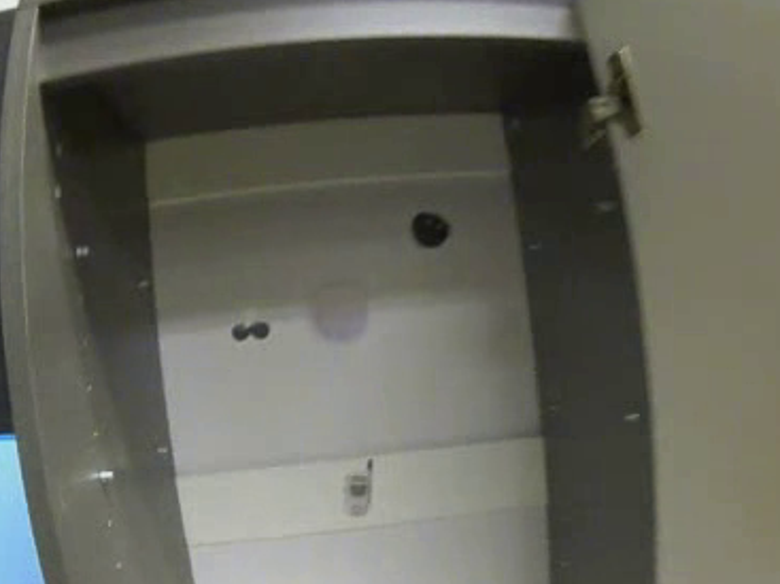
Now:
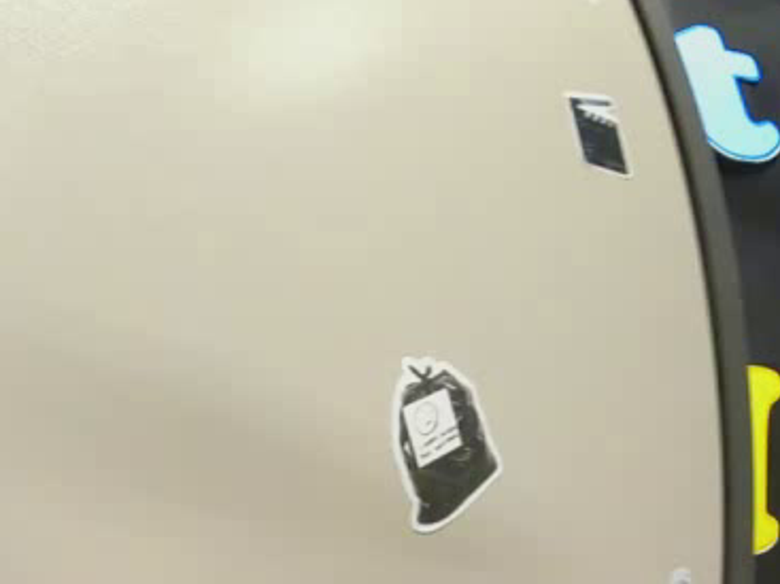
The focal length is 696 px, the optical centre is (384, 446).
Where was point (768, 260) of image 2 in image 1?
hidden
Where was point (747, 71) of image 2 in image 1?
hidden
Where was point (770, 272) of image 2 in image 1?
hidden
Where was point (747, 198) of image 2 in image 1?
hidden
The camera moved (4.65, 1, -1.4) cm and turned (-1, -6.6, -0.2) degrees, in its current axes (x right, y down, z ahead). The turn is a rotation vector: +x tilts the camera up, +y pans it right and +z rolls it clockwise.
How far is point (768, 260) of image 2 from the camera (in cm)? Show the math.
Match in image 1: hidden, so can't triangulate
Estimated depth ≈ 74.4 cm
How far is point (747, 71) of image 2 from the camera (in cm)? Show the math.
Match in image 1: hidden, so can't triangulate
Estimated depth ≈ 70.5 cm
